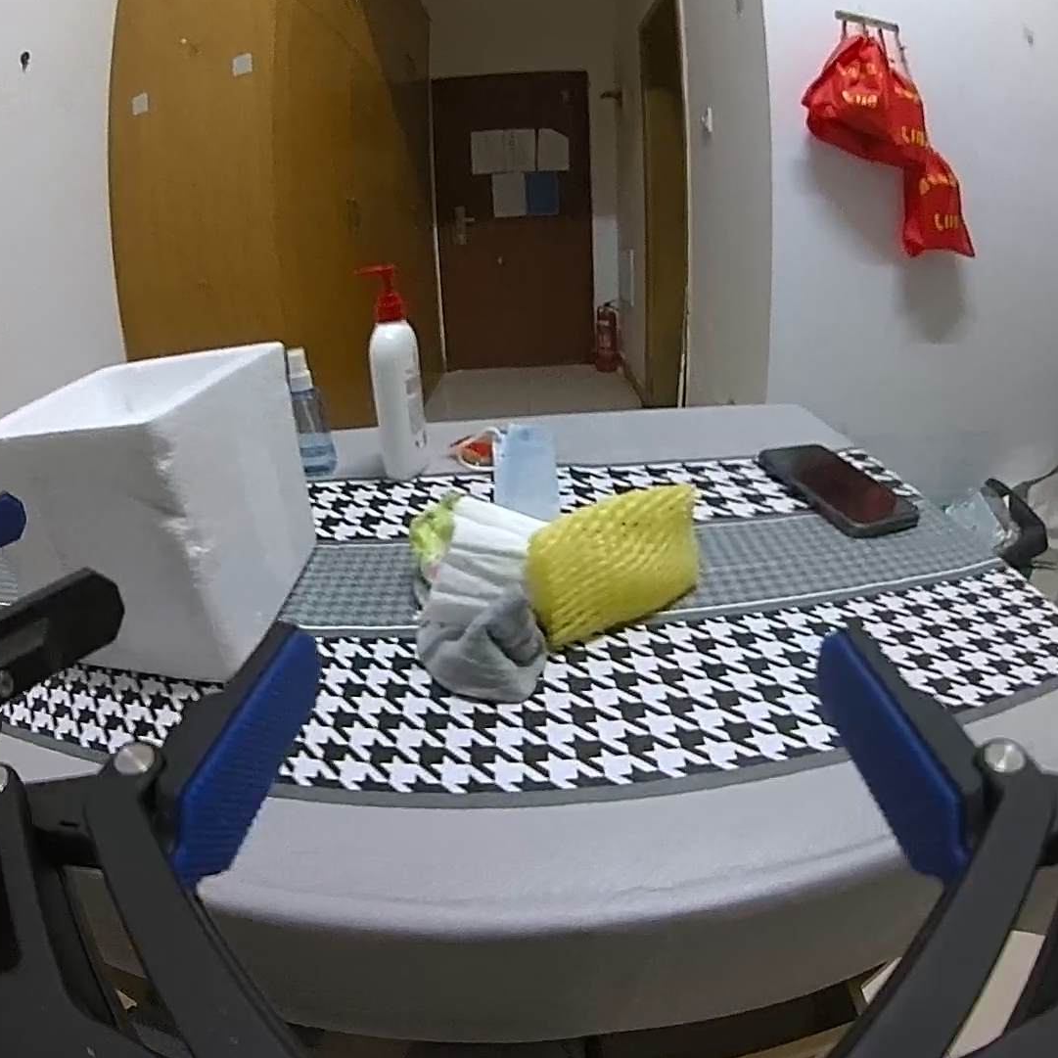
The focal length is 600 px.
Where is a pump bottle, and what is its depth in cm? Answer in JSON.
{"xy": [397, 398], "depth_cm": 52.3}
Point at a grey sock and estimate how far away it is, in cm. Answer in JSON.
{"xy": [483, 643], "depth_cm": 28.2}
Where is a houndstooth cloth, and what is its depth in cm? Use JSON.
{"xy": [665, 721], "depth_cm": 26.8}
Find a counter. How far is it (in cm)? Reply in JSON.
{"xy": [665, 858], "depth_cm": 19.6}
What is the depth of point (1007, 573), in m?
0.348
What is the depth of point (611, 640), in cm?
33.0
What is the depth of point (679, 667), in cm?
30.5
